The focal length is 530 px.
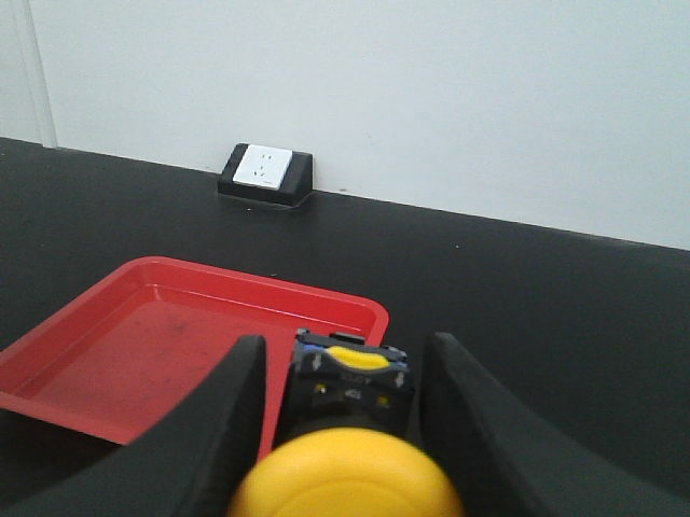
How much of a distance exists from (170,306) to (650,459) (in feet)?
1.670

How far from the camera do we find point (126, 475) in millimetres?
70

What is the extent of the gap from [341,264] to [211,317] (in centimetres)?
20.2

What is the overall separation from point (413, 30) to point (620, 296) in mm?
482

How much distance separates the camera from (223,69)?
938 mm

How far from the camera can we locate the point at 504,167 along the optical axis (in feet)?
2.835

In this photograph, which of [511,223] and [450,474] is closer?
[450,474]

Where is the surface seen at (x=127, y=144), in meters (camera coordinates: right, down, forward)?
(-0.430, -0.192, 1.068)

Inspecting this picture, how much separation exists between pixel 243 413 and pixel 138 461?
2.2cm

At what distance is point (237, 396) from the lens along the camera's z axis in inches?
3.57

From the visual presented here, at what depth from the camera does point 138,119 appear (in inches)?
40.76

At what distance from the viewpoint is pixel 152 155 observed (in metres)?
1.061

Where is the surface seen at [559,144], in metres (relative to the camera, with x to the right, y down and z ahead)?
(0.329, -0.148, 0.825)

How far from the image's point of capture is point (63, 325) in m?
0.550

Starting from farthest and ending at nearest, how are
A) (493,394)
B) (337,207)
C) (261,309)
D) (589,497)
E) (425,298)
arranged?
(337,207), (425,298), (261,309), (493,394), (589,497)

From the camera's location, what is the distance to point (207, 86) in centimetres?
96.2

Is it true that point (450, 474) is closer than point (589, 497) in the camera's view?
No

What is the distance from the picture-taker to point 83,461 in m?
0.438

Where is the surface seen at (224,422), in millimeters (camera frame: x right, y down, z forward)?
(-18, 28, 81)

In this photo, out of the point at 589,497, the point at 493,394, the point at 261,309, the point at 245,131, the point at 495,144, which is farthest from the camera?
the point at 245,131

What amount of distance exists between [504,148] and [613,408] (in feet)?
1.489

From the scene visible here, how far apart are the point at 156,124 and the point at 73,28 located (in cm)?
22.2

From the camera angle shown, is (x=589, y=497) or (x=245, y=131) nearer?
(x=589, y=497)
